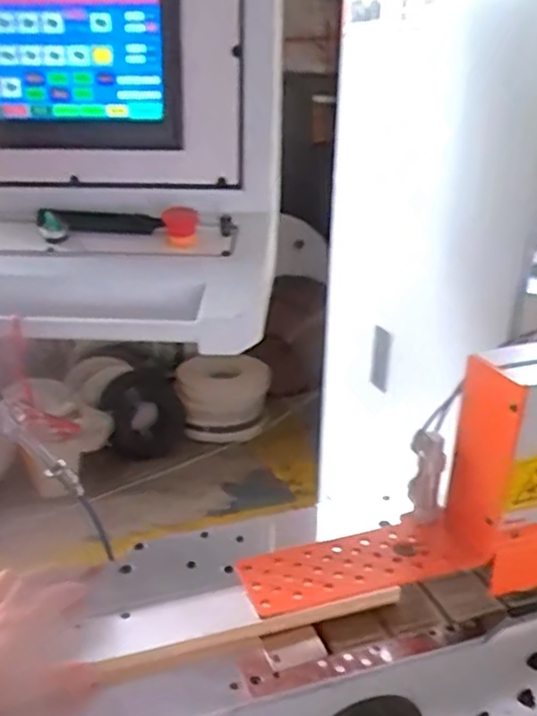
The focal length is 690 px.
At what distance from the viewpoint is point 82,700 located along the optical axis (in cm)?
58.0

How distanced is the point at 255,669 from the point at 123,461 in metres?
1.96

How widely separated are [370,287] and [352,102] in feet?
0.90

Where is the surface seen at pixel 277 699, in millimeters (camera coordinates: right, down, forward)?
(9, 306, 578)

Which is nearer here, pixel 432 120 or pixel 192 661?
pixel 192 661

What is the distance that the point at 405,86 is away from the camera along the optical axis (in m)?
0.98

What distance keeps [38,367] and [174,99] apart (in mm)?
1933

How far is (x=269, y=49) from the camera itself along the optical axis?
84.8cm

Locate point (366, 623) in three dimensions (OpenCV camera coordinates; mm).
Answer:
(96, 259, 642)

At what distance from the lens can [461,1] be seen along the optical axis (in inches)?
34.57

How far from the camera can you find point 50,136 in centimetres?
85.1

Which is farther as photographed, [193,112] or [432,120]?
[432,120]

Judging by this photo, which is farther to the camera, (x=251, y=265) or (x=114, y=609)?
(x=251, y=265)

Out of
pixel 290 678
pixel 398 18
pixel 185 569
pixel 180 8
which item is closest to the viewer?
pixel 290 678

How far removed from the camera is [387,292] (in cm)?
115.1

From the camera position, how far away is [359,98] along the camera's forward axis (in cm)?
108.5

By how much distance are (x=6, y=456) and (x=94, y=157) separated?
5.549 feet

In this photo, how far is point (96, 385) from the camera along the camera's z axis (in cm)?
274.3

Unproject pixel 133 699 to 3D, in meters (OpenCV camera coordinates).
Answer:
(-0.126, 0.319, 0.600)

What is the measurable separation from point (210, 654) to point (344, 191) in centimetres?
78.5

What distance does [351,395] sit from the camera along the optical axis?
1.26m

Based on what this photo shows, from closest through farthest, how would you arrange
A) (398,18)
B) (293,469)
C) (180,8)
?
1. (180,8)
2. (398,18)
3. (293,469)

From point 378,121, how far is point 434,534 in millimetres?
636
